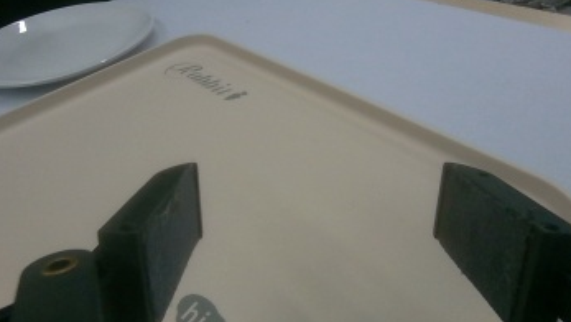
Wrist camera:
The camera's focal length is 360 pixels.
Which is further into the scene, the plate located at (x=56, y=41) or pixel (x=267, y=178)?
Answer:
It's the plate located at (x=56, y=41).
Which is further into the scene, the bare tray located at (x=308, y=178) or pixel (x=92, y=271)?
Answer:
It's the bare tray located at (x=308, y=178).
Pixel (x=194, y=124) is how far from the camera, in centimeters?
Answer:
It's 28.7 cm away.
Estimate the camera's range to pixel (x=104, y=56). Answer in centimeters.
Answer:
Close to 36.9 cm.
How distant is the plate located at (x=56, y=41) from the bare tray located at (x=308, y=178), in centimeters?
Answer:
It's about 36.8 cm.
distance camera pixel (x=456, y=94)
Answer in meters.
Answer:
Approximately 0.290 m.
